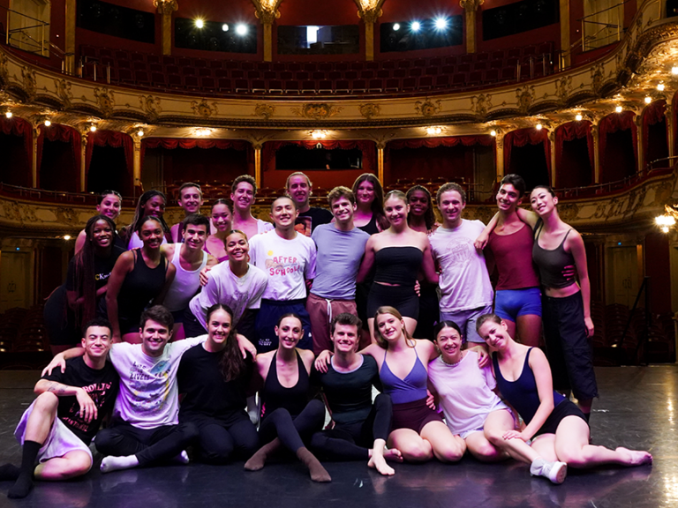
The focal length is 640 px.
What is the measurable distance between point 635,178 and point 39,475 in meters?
13.3

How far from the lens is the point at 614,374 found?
640 centimetres

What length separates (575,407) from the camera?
3.44m

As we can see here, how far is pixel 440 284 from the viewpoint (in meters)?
4.04

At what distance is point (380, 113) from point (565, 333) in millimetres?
14037

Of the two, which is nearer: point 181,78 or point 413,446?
point 413,446

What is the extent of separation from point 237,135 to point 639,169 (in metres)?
10.4

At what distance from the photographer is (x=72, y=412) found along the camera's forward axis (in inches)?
132

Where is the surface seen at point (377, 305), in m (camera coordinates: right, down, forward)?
(0.24, 0.32, 3.93)

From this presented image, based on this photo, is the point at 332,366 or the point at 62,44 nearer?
the point at 332,366

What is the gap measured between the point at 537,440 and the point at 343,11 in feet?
61.4

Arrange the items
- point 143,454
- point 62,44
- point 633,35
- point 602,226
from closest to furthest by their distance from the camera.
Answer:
point 143,454 < point 633,35 < point 602,226 < point 62,44

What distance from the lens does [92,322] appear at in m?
3.39

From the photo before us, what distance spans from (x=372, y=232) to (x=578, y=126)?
13769 millimetres

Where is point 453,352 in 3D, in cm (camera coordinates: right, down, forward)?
(64, 55, 356)

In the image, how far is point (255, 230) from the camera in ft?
15.0

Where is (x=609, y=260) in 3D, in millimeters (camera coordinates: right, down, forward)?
(6829, 167, 16200)

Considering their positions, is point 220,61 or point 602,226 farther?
point 220,61

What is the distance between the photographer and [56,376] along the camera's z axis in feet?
10.9

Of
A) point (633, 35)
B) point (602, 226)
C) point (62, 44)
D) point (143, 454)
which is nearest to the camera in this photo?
point (143, 454)

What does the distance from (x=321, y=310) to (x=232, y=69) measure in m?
16.1

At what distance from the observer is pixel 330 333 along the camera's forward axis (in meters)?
4.00

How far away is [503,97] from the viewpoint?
16163mm
